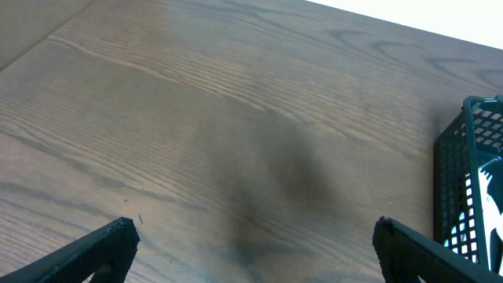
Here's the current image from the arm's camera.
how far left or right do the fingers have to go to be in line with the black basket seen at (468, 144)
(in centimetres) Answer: right 26.3
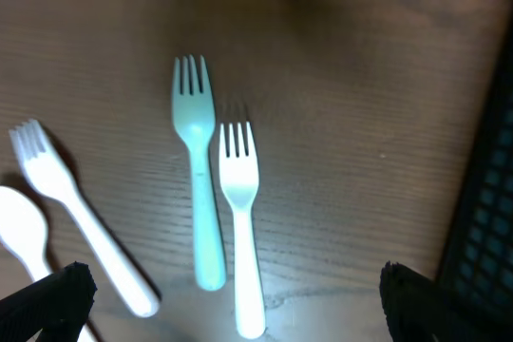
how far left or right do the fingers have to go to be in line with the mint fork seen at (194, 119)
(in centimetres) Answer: left 2.4
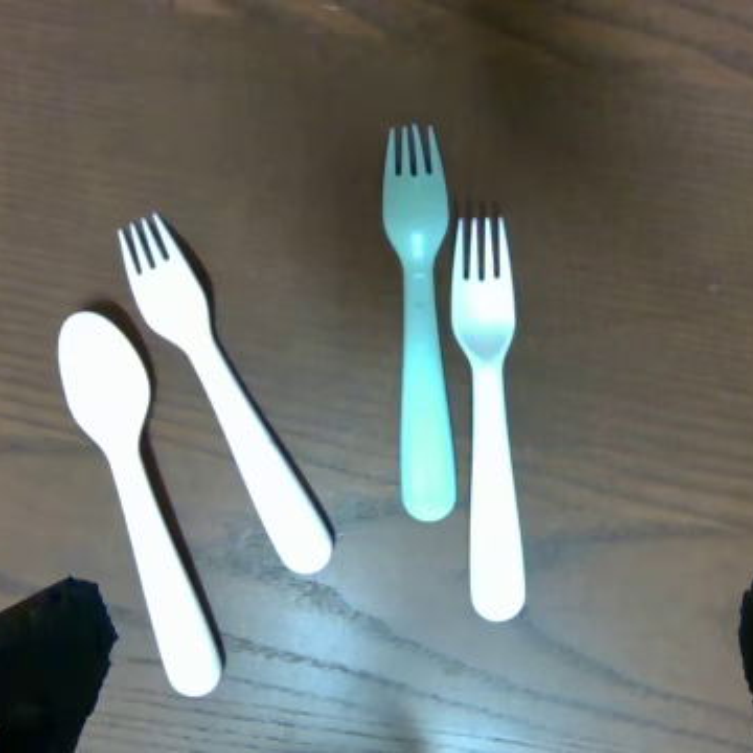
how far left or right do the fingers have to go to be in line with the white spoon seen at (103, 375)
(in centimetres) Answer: left 12.6
